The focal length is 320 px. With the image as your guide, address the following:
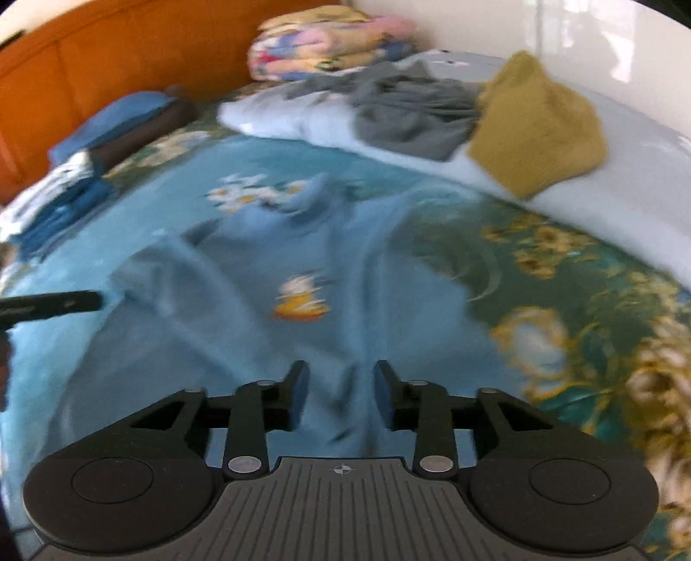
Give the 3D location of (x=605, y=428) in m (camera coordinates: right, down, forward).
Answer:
(0.182, 0.092, 0.153)

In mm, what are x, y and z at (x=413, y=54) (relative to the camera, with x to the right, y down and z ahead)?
(315, -1059, 1099)

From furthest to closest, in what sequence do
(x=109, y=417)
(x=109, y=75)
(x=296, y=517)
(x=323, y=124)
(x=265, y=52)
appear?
(x=265, y=52), (x=109, y=75), (x=323, y=124), (x=109, y=417), (x=296, y=517)

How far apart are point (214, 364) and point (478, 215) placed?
0.300 meters

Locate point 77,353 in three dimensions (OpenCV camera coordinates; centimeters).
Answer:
(-28.8, 6.2, 26.2)

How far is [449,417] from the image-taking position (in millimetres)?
77

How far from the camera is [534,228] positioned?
11.84 inches

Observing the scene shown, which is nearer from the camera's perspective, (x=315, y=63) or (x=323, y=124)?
(x=323, y=124)

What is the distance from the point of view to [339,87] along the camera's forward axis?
1.803 ft

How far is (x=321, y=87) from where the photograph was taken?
55.9 cm

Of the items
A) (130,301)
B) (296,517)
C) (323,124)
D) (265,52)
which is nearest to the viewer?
(296,517)

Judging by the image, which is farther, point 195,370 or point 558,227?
point 558,227

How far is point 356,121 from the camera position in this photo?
0.387 meters

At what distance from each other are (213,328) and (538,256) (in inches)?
12.11

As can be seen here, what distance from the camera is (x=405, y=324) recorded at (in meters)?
0.209

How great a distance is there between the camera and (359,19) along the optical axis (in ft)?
3.071

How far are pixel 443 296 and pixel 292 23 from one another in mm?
1151

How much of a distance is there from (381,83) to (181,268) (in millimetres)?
372

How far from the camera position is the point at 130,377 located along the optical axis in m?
0.229

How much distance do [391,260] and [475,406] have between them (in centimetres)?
16.8

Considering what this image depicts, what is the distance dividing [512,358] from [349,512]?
206 millimetres

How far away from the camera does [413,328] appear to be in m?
0.207

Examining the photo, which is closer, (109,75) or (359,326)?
(359,326)
